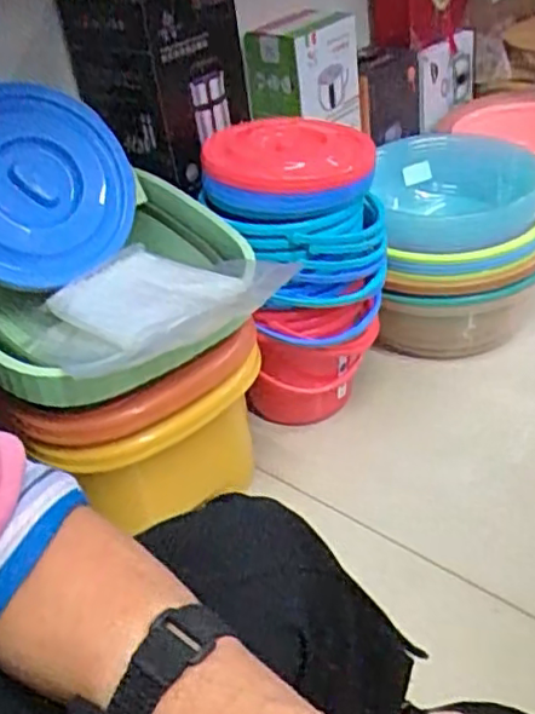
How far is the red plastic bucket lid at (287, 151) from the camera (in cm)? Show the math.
Edges: (201, 155), (375, 155)
True span ≈ 23.2 cm
Apparent span = 375 - 201 = 174 px
Focal length ≈ 740 px
Depth = focal length × true span / apparent span = 740 × 23.2 / 174 = 98.7 cm
